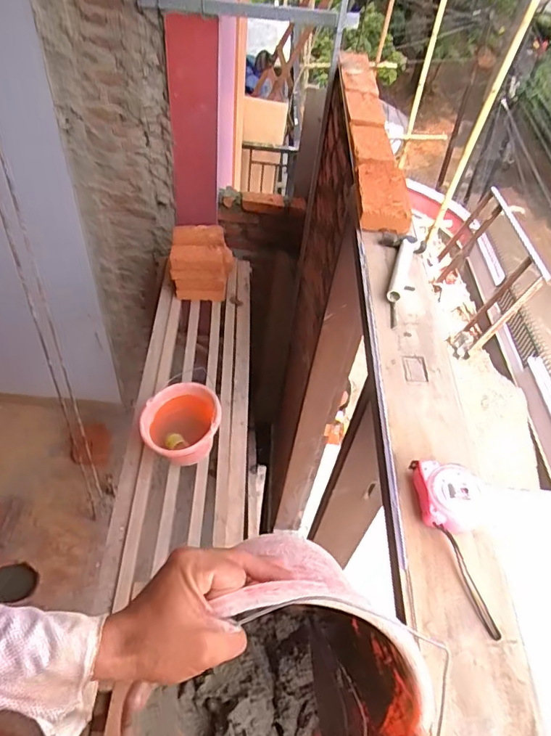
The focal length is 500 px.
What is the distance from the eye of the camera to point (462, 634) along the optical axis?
0.57 metres

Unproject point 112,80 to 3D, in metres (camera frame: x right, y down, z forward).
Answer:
(-0.652, -1.148, 2.018)

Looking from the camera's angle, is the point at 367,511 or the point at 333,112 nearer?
the point at 367,511

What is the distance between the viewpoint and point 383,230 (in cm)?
105.8

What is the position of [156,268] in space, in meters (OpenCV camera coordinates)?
(-0.642, -0.536, 2.731)

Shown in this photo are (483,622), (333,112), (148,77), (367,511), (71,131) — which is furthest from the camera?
(71,131)

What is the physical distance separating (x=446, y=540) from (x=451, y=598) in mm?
68

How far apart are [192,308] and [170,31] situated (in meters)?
1.02

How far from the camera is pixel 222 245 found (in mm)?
2121

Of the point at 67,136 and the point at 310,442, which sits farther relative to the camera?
the point at 67,136

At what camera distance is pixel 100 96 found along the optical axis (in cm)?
204.2

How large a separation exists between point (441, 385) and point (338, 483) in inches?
15.40

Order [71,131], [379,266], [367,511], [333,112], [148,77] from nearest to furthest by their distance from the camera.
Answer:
[379,266] → [367,511] → [333,112] → [148,77] → [71,131]

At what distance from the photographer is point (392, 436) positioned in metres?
0.73

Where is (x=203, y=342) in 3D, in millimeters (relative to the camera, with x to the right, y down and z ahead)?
(-375, -134, 2619)

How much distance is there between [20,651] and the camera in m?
0.33

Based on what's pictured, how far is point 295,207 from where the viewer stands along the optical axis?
237.5 centimetres

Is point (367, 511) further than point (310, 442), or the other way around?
point (310, 442)

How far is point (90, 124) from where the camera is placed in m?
2.14

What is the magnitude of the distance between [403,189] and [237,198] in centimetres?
145.9

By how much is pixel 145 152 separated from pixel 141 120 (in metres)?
0.14

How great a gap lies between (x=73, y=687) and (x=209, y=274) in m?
1.83

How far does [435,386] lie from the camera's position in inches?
31.66
